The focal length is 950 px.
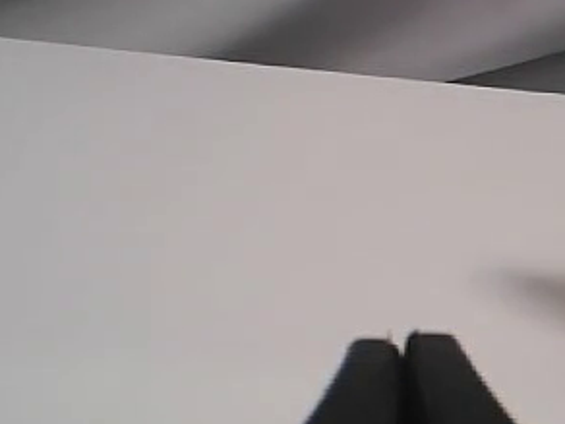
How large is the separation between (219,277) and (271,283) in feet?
0.083

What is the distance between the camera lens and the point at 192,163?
550mm

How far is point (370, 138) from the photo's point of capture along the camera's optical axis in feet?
1.889

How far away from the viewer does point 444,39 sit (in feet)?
2.786

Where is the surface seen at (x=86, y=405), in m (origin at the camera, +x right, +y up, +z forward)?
(-0.076, -0.076, 0.388)

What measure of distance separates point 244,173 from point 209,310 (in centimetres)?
12.4

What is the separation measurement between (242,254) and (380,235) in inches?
2.78

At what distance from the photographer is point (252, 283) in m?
0.452

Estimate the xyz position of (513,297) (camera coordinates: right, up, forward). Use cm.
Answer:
(10.9, -4.0, 44.0)

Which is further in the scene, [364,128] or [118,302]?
[364,128]

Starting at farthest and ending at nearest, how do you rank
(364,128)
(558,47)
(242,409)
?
(558,47) > (364,128) > (242,409)

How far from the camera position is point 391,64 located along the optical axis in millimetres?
870

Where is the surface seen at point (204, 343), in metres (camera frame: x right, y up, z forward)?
(-0.033, -0.056, 0.417)

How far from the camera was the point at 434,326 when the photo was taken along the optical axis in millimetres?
424

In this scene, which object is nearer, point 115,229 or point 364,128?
point 115,229

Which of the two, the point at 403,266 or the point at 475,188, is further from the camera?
the point at 475,188

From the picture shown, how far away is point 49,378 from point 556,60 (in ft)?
1.924

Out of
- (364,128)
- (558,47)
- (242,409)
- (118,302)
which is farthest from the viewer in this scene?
(558,47)

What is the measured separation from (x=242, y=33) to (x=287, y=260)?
1.376 ft

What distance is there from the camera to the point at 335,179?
0.534 meters

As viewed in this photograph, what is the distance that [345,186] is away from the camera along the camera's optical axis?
0.528 meters

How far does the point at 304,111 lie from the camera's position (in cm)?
60.6

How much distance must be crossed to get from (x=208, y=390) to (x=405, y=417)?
0.993 feet
